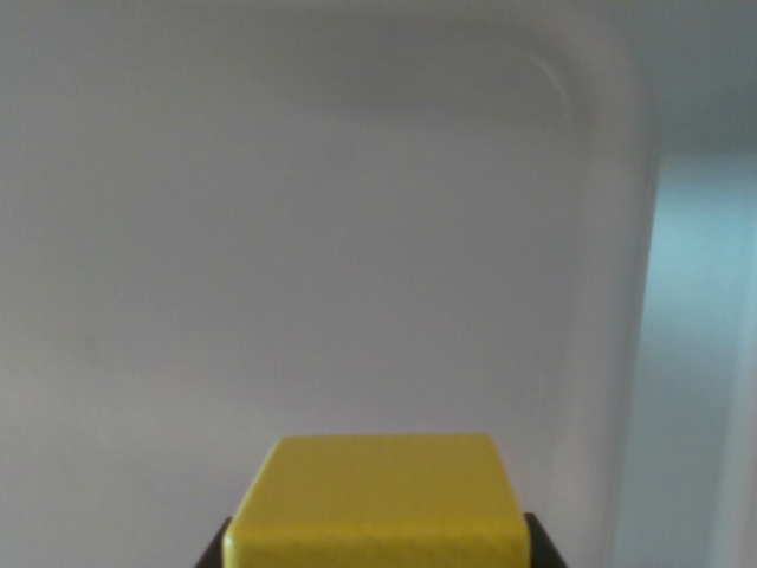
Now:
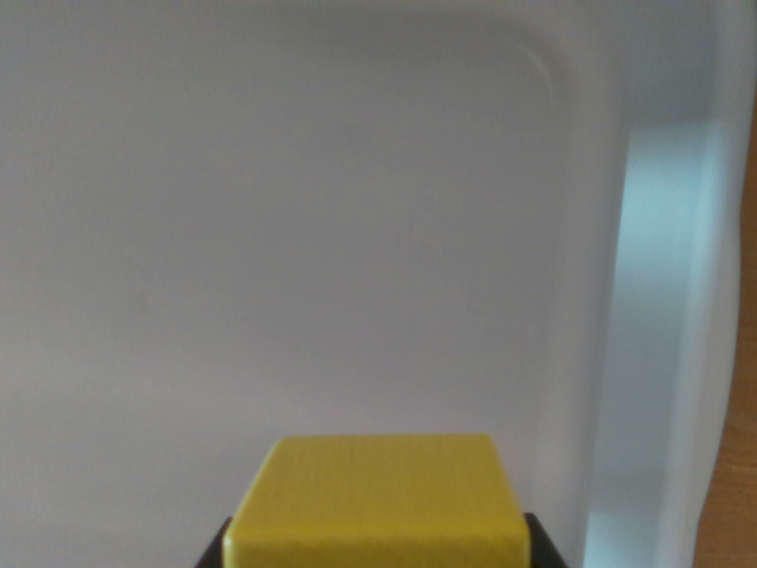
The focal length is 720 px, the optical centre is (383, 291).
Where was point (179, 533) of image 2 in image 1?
out of view
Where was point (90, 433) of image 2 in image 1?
[35, 493]
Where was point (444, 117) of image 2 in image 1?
[443, 132]
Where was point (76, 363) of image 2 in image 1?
[18, 414]
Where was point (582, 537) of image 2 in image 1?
out of view
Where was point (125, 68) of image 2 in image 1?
[73, 73]
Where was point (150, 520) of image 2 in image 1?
out of view
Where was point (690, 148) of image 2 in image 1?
[739, 174]
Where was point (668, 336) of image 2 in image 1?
[711, 398]
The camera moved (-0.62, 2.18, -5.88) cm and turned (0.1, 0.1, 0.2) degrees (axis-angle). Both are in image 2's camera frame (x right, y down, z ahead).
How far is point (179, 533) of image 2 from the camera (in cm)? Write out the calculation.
Same point in image 1: out of view, so can't triangulate
Depth ≈ 45.4 cm
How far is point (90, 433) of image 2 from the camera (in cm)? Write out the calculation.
Same point in image 1: (35, 493)
Lens distortion: small
Corrected for the turn = (35, 493) rotated by (-0.1, -0.1, -0.2) degrees = (34, 496)
Disparity in y = 496 − 433 = 63 px
Pixels from centre = 496 − 291 = 205 px
Depth = (focal length × move down − pixels from centre × move ahead) ÷ disparity = (720 × 2.18 − 205 × (-5.88)) ÷ 63 = (1569.6 − (-1205.4)) ÷ 63 = 2775 ÷ 63 = 44.0 cm
